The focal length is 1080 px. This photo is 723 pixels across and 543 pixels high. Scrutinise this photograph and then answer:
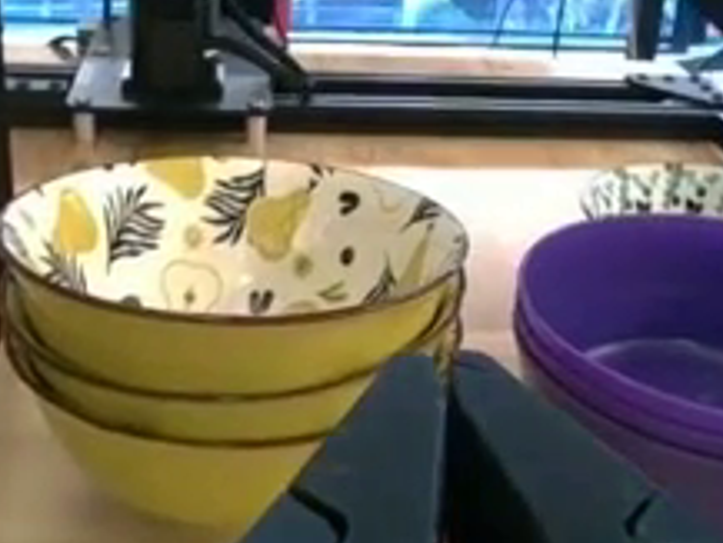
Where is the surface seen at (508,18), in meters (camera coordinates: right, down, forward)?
(0.467, -0.813, 3.421)

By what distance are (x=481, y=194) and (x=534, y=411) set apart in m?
0.525

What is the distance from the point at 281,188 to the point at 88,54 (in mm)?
436

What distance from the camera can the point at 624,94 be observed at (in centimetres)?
77.0

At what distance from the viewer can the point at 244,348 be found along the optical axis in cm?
23.4

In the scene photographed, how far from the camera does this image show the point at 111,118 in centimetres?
65.4

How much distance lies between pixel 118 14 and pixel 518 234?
0.361 metres

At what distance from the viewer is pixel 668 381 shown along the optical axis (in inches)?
13.63

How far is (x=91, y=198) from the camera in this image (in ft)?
1.016

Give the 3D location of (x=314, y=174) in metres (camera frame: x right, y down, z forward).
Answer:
(-0.014, -0.030, 0.329)

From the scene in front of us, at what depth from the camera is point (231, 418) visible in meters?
0.240

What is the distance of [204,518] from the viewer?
0.260 m

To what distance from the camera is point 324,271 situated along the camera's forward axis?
1.075 ft

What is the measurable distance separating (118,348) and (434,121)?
0.498 meters

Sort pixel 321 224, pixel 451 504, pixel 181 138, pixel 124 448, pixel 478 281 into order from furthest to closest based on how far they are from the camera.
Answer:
pixel 181 138
pixel 478 281
pixel 321 224
pixel 124 448
pixel 451 504

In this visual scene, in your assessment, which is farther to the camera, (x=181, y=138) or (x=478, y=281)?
(x=181, y=138)

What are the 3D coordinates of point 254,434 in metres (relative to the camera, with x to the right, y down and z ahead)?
(-0.024, 0.036, 0.242)

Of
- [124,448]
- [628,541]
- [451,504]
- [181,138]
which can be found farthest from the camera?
[181,138]

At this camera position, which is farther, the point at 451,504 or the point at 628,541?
the point at 451,504

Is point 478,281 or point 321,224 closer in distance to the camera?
point 321,224

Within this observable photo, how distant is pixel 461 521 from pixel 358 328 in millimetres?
155

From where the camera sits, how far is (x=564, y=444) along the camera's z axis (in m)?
0.082

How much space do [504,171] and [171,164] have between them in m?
0.351
